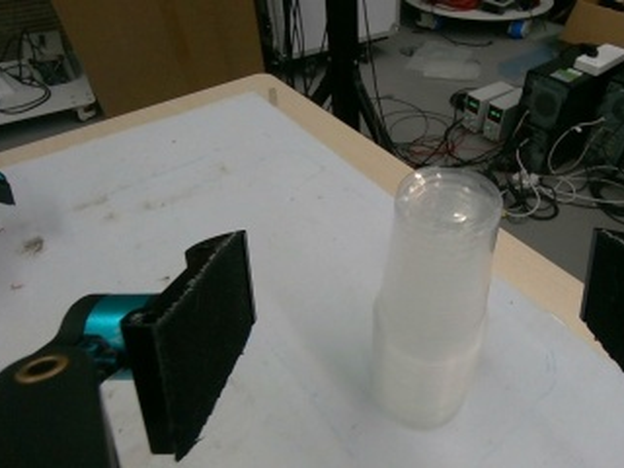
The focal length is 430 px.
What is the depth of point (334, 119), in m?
0.648
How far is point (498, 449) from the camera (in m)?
0.291
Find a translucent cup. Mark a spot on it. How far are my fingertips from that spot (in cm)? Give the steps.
Where the fingertips would meet: at (405, 258), depth ≈ 11.2 cm
Translucent cup: at (431, 301), depth ≈ 20.6 cm
Forward = object depth − fingertip depth = 20.6 − 11.2 = 9.4 cm
Right of the fingertips ≈ 2.0 cm
Down from the fingertips ≈ 2.6 cm
Total distance = √(forward² + right² + down²) = √(9.4² + 2.0² + 2.6²) = 10.0 cm
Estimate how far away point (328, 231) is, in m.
0.445
